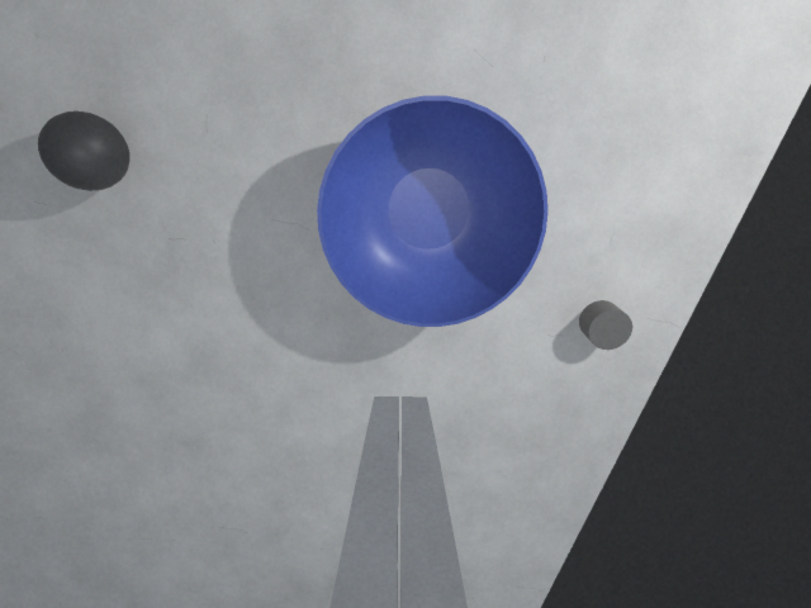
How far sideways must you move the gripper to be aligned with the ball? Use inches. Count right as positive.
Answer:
-8.7
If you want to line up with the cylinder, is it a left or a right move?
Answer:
right
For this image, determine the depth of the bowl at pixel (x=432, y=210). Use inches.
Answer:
15.3
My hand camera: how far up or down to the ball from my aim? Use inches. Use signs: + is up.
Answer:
+2.2
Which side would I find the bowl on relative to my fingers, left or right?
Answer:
right
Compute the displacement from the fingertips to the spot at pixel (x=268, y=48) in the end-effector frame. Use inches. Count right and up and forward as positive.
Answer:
[-4.0, +4.9, +11.3]
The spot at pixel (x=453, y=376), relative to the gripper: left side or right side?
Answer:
right
